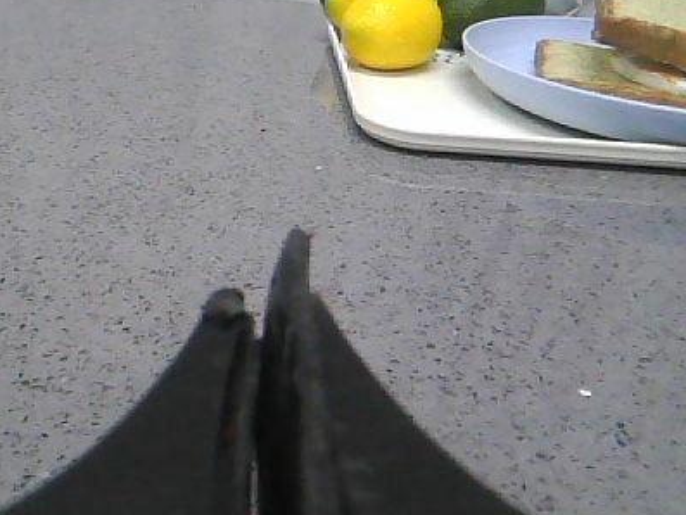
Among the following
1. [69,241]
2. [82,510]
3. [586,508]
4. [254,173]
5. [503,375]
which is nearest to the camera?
[82,510]

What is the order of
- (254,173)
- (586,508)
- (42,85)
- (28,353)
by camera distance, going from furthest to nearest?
1. (42,85)
2. (254,173)
3. (28,353)
4. (586,508)

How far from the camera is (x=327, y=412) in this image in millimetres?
88

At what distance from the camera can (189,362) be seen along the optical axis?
0.326ft

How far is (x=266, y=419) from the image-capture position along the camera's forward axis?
0.355 ft

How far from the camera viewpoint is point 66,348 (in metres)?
0.26

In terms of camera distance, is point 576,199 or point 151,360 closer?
point 151,360

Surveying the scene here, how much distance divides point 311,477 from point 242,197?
300mm

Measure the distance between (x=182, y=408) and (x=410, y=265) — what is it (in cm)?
25.4

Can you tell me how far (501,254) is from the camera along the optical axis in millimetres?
356

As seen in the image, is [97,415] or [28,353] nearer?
[97,415]

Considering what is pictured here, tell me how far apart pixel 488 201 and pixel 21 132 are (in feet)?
0.76

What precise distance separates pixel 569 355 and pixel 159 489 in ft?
0.80

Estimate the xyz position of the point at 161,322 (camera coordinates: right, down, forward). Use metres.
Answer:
(-0.060, 0.022, 0.283)

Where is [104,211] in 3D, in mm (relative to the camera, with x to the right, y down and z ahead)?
(-99, -19, 347)

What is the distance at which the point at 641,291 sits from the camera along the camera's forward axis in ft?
1.13

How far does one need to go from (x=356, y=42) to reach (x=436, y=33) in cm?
5.7

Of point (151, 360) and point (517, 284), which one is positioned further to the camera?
point (517, 284)

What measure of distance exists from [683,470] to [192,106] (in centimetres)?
31.8

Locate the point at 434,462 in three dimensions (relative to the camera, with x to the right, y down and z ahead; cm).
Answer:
(0.8, 1.8, 8.1)

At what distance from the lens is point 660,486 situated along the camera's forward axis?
0.812 feet

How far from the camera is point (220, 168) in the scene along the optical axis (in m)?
0.40

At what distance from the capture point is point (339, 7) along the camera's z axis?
604 mm
